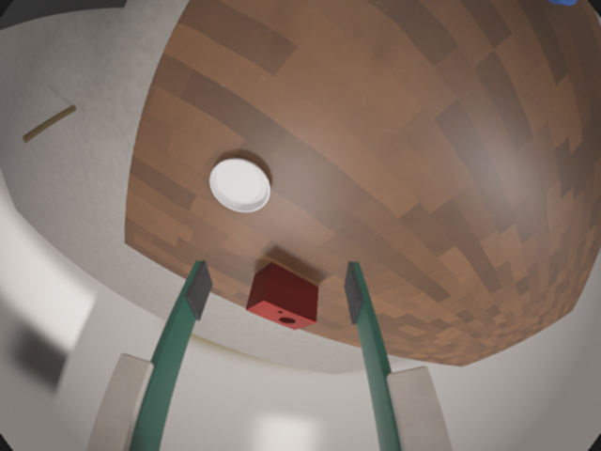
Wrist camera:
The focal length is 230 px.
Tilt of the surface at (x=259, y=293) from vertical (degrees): 0
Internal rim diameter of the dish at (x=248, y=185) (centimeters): 6.2
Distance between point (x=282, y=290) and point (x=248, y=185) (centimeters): 15.3
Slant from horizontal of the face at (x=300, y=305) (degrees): 90
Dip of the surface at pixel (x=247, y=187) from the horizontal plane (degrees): 0
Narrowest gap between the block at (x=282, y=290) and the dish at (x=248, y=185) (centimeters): 10.1
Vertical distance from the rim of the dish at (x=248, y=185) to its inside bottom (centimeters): 0.8
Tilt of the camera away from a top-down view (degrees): 44
